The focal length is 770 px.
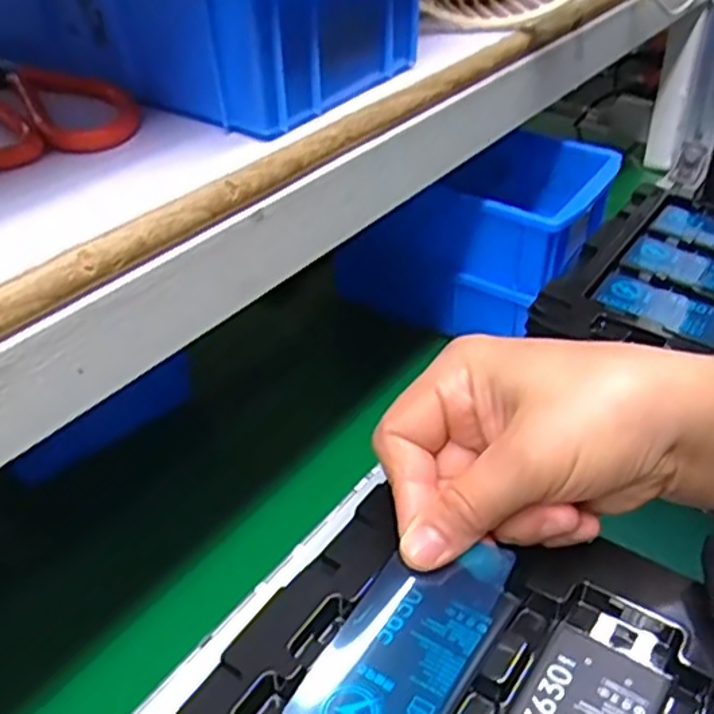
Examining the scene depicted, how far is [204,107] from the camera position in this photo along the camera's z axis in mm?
344

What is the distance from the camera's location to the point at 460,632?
0.844 feet

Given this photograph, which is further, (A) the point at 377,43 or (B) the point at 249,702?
(A) the point at 377,43

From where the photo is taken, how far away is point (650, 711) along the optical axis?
0.755 ft

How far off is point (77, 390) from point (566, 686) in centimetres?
19.3

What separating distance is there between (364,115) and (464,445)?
0.172 m

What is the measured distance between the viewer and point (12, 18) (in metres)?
0.383

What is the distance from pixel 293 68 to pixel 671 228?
13.27 inches

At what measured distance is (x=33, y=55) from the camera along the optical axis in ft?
1.279

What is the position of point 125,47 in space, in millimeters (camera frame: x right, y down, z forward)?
(-91, -123, 351)

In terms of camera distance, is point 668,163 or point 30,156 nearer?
point 30,156

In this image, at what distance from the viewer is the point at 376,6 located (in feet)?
1.184

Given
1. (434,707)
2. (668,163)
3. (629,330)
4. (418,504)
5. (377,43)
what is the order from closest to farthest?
(434,707) < (418,504) < (377,43) < (629,330) < (668,163)

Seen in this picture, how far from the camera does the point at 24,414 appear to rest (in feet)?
0.886

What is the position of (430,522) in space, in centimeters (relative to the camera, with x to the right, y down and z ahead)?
(2.5, 5.6, 25.5)

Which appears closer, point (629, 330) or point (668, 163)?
point (629, 330)

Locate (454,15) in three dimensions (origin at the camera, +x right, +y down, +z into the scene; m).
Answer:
(0.059, -0.195, 0.471)

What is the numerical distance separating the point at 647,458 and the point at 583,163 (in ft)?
1.309

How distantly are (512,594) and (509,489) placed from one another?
0.180 ft

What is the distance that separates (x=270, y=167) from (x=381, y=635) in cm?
18.7

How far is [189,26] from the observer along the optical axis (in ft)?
1.062

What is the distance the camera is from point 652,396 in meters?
0.242

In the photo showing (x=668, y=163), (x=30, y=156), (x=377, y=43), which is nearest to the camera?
(x=30, y=156)
